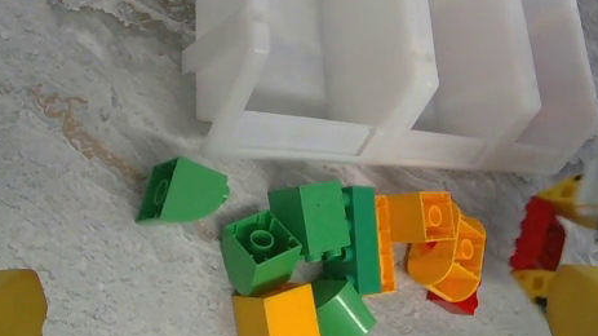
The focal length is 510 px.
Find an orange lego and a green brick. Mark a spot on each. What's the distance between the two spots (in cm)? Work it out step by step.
Orange lego: pixel (278, 331), depth ≈ 25.4 cm
Green brick: pixel (261, 253), depth ≈ 26.8 cm
Offset across the image ≈ 3.6 cm
Depth offset = 26.8 − 25.4 = 1.4 cm
Straight-line distance = √(offset across the image² + depth offset²) = √(3.6² + 1.4²) = 3.9 cm
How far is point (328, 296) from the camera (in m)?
0.284
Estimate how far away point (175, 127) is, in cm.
28.1
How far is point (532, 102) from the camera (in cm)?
36.9
